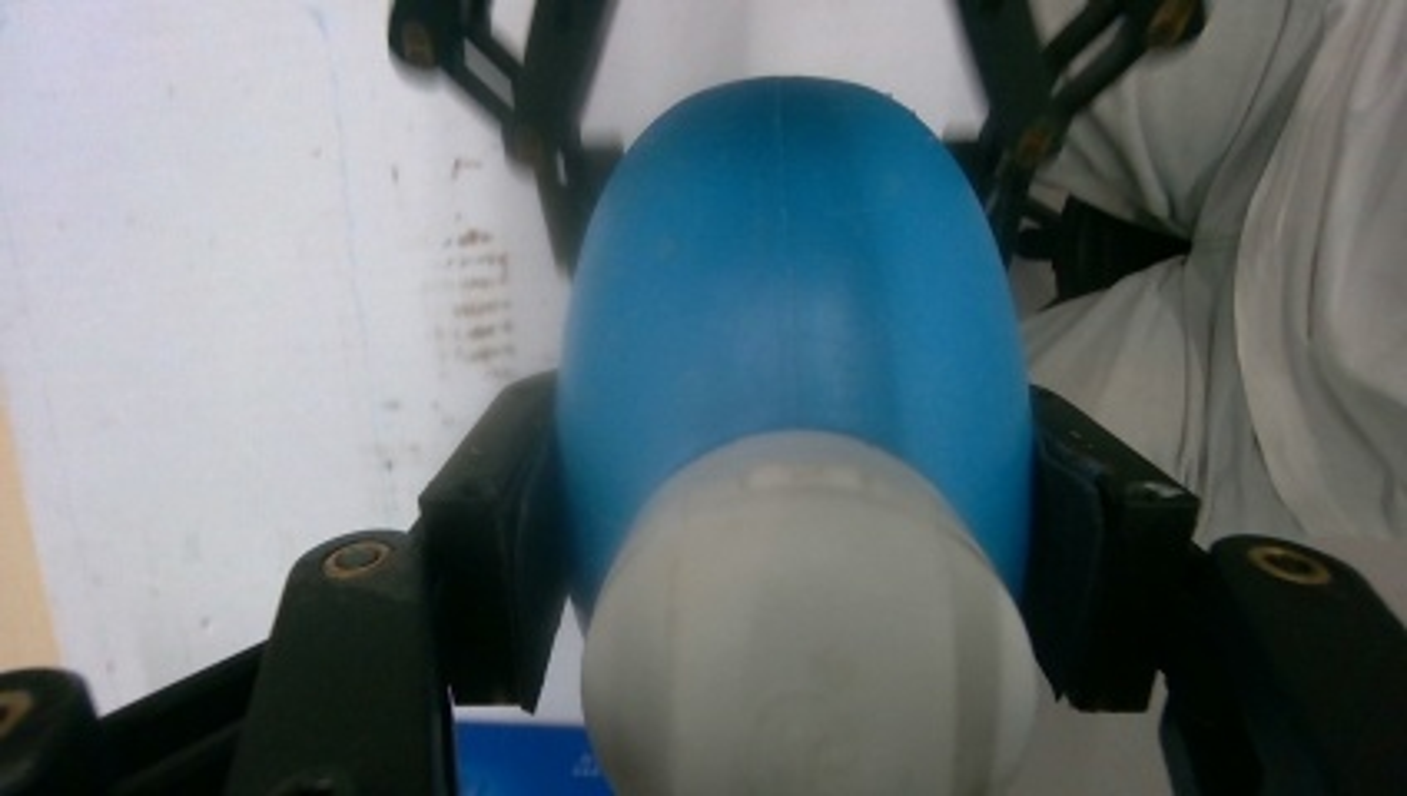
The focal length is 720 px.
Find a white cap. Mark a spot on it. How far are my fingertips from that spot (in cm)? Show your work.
Where the fingertips would meet: pixel (765, 446), depth ≈ 11.4 cm
White cap: pixel (808, 664), depth ≈ 5.8 cm
Ahead = object depth - fingertip depth = 5.8 - 11.4 = -5.6 cm
Right of the fingertips ≈ -0.1 cm
Down from the fingertips ≈ 1.4 cm
Total distance = sqrt(ahead^2 + right^2 + down^2) = sqrt((-5.6)^2 + (-0.1)^2 + 1.4^2) = 5.8 cm
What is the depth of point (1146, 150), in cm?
44.8
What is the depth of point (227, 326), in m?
0.363
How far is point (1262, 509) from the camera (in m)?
0.454
